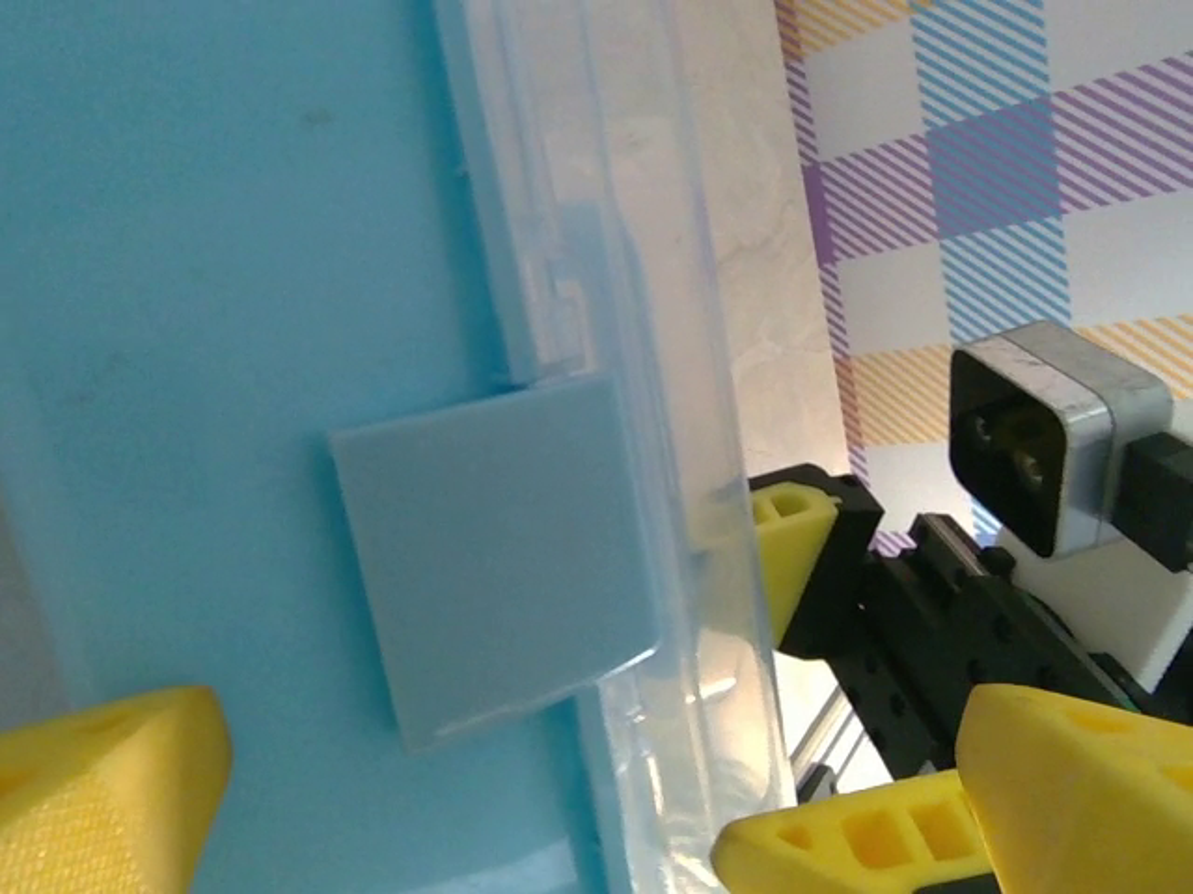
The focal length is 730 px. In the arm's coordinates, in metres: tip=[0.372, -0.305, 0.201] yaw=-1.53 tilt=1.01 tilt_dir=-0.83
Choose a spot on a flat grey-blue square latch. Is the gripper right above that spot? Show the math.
Flat grey-blue square latch: pixel (494, 550)
Spot straight below the gripper: (464, 700)
Error right in the picture ≈ 0.003 m
Error up in the picture ≈ 0.022 m
Picture right, in the arm's axes = (cos(yaw), sin(yaw)) = (cos(-1.53), sin(-1.53)) = (0.041, -0.999)
Picture up, in the arm's axes = (-sin(yaw), cos(yaw)) = (0.999, 0.041)
Move = error right × picture right + error up × picture up = 0.003 × (0.041, -0.999) + 0.022 × (0.999, 0.041) = (0.022, -0.002) m
New position = tip + move = (0.372, -0.305) + (0.022, -0.002) = (0.394, -0.307) m
Distance to move = √(0.022² + (-0.002)²) = 0.022 m
Lined up (within 0.02 m)? 0.022 ≥ 0.02, so no
